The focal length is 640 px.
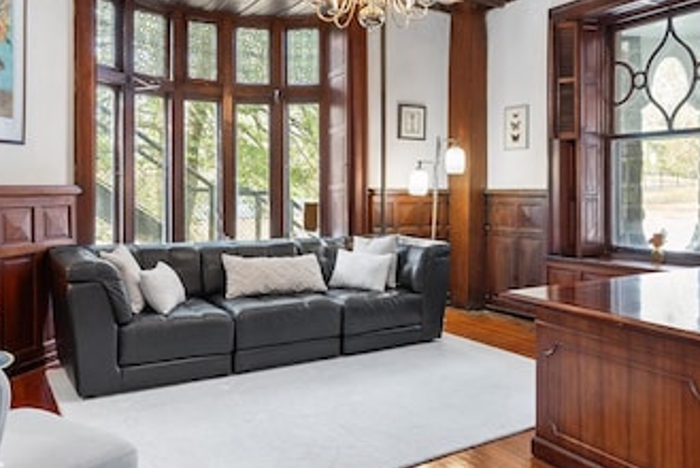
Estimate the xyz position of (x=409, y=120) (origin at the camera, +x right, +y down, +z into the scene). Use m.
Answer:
(0.65, -1.23, 6.79)

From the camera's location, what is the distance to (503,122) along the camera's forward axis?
6378 millimetres

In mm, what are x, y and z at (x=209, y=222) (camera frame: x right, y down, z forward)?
(-1400, -132, 6557)

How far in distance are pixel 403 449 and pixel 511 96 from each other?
413cm

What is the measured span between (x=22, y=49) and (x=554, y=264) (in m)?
4.53

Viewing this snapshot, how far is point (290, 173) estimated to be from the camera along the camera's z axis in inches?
269

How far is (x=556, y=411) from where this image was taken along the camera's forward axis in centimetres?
296

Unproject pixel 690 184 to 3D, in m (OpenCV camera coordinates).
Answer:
(2.70, -0.40, 4.95)

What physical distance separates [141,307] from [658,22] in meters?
4.60

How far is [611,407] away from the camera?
268 cm

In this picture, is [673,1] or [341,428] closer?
[341,428]

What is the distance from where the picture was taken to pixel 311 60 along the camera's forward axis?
266 inches

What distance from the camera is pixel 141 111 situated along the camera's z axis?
6.13 meters

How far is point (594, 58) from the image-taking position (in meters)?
5.56

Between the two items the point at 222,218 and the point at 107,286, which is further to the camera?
the point at 222,218

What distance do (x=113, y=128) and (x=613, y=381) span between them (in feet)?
16.0

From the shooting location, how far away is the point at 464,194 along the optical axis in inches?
258

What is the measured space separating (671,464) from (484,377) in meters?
1.88

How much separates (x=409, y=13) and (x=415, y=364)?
7.89ft

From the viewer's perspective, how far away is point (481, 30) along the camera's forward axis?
6.50m

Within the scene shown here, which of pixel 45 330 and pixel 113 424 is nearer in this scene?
pixel 113 424

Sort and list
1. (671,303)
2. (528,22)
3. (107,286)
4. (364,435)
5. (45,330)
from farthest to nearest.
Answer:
1. (528,22)
2. (45,330)
3. (107,286)
4. (364,435)
5. (671,303)

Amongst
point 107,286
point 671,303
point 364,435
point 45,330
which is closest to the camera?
point 671,303
